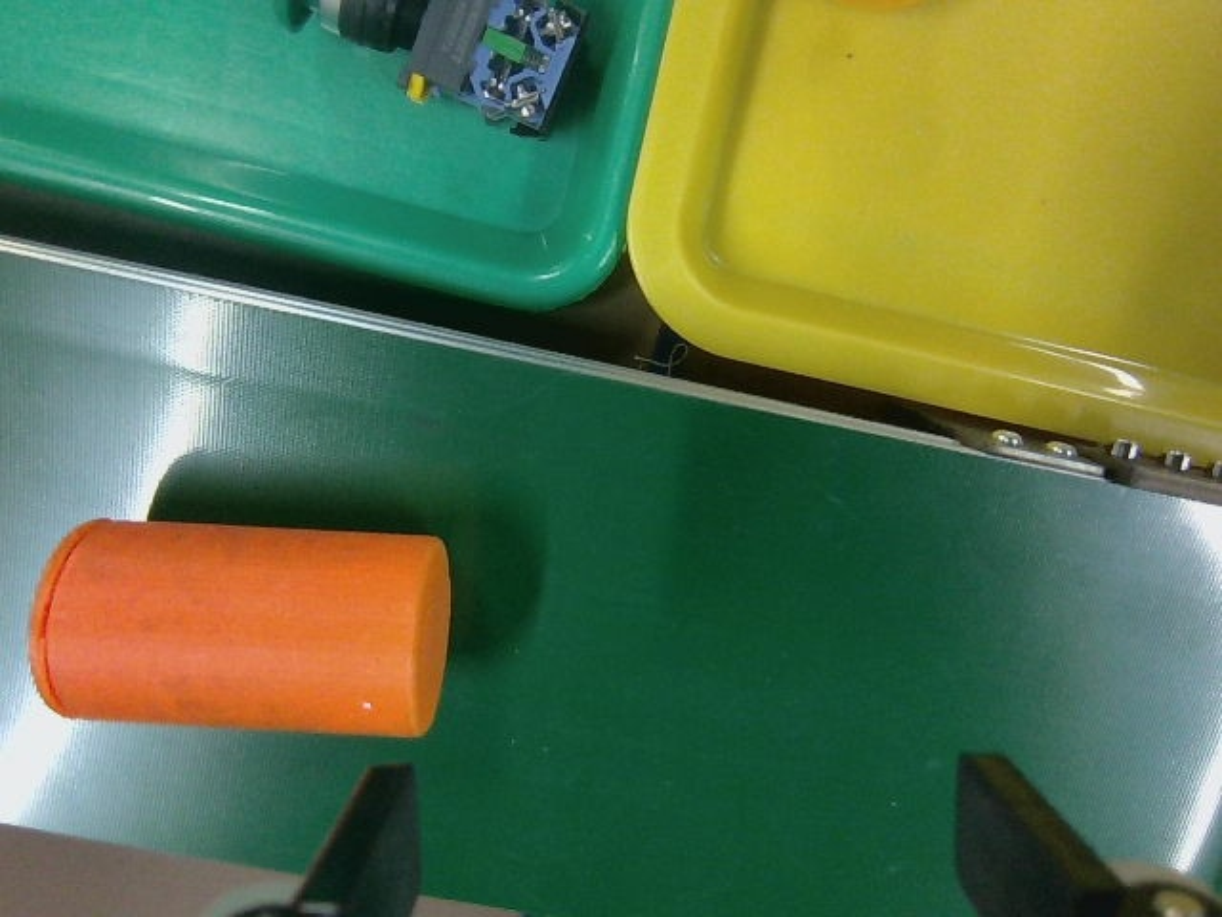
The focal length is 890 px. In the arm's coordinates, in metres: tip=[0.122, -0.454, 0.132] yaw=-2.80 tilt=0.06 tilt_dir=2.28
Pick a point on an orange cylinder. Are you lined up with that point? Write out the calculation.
Orange cylinder: at (163, 621)
Where the gripper would land: (656, 643)
Gap right in the image ≈ -0.103 m
Gap up in the image ≈ 0.024 m
Image right, in the arm's axes = (cos(yaw), sin(yaw)) = (cos(-2.80), sin(-2.80)) = (-0.942, -0.335)
Image up, in the arm's axes = (-sin(yaw), cos(yaw)) = (0.335, -0.942)
Move = gap right × image right + gap up × image up = -0.103 × (-0.942, -0.335) + 0.024 × (0.335, -0.942) = (0.105, 0.012) m
New position = tip + move = (0.122, -0.454) + (0.105, 0.012) = (0.227, -0.442) m
Length of the move = √(0.105² + 0.012²) = 0.106 m
Lined up (within 0.02 m)? 0.106 ≥ 0.02, so no
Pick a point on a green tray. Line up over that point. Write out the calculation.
Green tray: at (188, 113)
Where the gripper would land: (656, 643)
Gap right in the image ≈ -0.130 m
Gap up in the image ≈ 0.143 m
Image right, in the arm's axes = (cos(yaw), sin(yaw)) = (cos(-2.80), sin(-2.80)) = (-0.942, -0.335)
Image up, in the arm's axes = (-sin(yaw), cos(yaw)) = (0.335, -0.942)
Move = gap right × image right + gap up × image up = -0.130 × (-0.942, -0.335) + 0.143 × (0.335, -0.942) = (0.170, -0.091) m
New position = tip + move = (0.122, -0.454) + (0.170, -0.091) = (0.292, -0.545) m
Length of the move = √(0.170² + (-0.091)²) = 0.193 m
Lined up before moving (within 0.02 m)? 0.193 ≥ 0.02, so no
